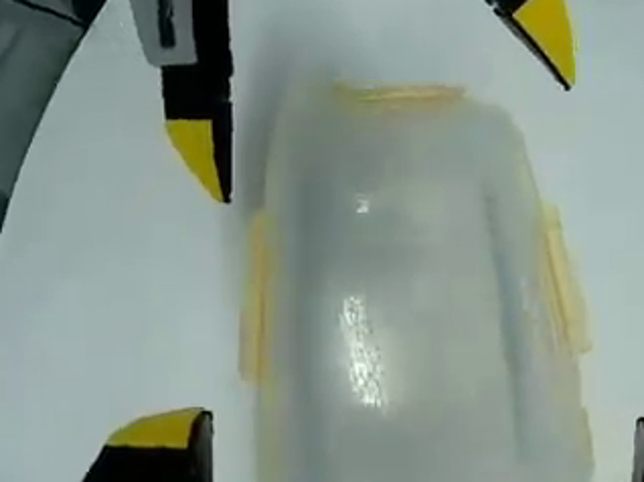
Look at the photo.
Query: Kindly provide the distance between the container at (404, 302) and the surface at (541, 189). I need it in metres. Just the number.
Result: 0.110
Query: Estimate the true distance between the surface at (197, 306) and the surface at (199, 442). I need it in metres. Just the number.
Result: 0.139
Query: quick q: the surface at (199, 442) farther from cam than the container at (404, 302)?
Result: No
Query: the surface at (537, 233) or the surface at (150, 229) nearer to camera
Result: surface at (537, 233)
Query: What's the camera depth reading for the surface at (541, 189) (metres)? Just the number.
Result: 0.230
